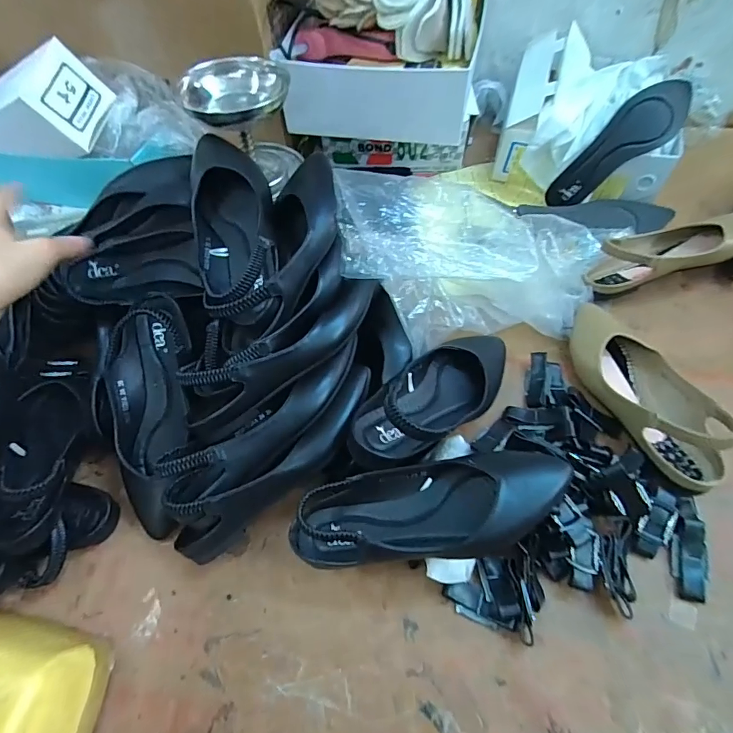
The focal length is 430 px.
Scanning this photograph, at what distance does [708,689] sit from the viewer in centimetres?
34.6

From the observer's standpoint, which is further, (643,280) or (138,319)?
(643,280)

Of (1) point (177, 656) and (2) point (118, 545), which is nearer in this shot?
(1) point (177, 656)

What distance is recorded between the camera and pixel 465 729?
340mm

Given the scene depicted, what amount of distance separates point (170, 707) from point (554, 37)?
3.340 ft

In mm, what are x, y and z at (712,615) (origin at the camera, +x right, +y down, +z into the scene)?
(298, 215, 368)

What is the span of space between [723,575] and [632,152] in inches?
21.82

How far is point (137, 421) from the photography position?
17.26 inches

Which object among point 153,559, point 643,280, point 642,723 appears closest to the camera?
point 642,723

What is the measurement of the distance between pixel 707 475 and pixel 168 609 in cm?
52.2

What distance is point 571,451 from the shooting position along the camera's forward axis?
0.433 meters

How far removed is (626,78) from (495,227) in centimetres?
45.1

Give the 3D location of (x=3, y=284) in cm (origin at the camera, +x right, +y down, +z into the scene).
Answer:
(-25.3, -5.7, 29.8)

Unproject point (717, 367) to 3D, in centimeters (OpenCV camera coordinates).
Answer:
(41.5, 0.1, 50.5)

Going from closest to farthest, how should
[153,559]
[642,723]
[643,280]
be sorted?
[642,723] → [153,559] → [643,280]

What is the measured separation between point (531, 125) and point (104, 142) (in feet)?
2.027

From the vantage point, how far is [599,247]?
0.568 m

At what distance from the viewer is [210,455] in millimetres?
373

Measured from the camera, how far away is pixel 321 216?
42.6 centimetres

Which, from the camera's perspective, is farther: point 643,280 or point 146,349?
point 643,280

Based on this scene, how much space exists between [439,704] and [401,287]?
0.375 metres

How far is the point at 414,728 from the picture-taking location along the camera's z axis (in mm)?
341

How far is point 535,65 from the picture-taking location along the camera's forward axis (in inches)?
27.32
